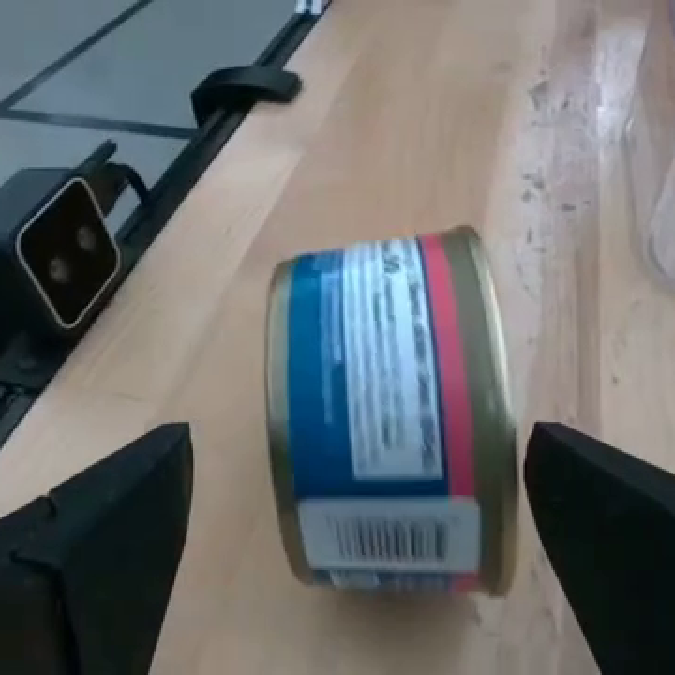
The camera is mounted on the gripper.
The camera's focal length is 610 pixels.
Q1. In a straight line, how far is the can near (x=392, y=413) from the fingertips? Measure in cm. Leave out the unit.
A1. 0.8

